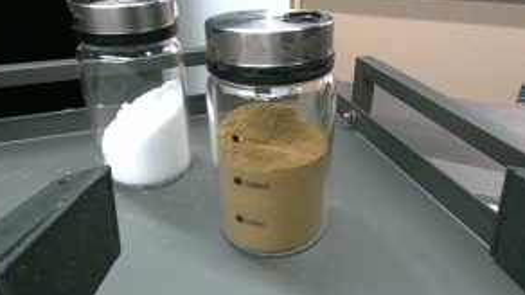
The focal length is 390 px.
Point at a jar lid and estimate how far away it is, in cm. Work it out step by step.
Location: (268, 49)
Edges: (207, 47), (331, 47)
Size in the image = 331 − 207 = 124 px
Physical size ≈ 5.7 cm
Depth = focal length × physical size / size in the image = 390 × 5.7 / 124 = 17.9 cm
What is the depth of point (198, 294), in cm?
18.7
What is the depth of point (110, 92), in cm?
23.4
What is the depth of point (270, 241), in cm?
20.2
